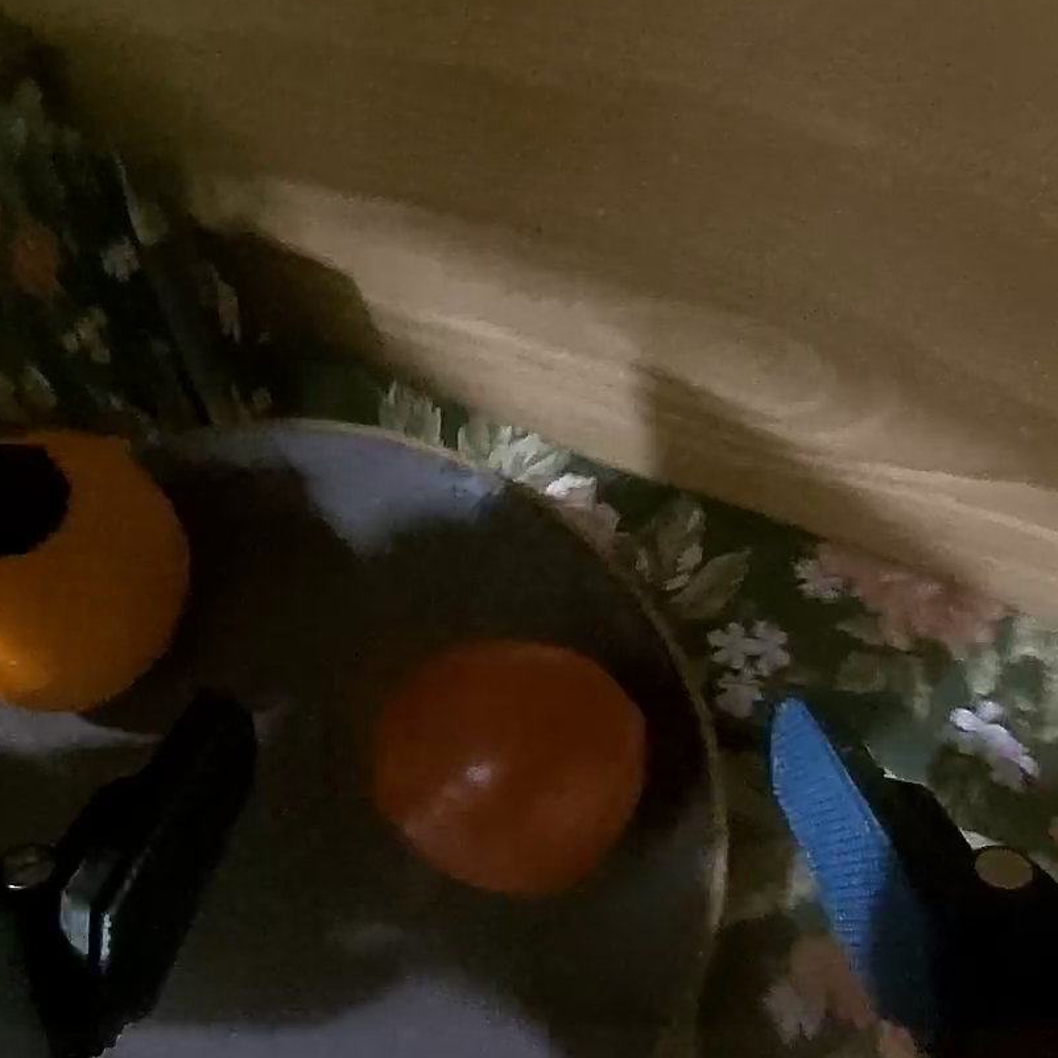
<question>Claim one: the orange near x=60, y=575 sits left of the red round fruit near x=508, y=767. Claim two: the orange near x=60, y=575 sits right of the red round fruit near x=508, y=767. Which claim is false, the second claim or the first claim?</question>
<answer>the second claim</answer>
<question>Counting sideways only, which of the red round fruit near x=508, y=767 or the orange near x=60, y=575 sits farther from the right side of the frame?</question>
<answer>the orange</answer>
